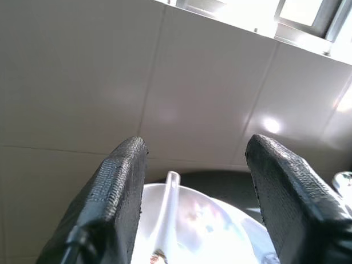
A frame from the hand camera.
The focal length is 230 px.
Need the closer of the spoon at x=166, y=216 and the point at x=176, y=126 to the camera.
spoon at x=166, y=216
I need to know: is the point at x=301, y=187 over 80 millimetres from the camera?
No
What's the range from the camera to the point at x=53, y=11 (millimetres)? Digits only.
261
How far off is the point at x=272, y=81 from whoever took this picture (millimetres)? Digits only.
383
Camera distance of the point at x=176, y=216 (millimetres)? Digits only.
270
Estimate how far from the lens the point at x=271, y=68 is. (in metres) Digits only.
0.371
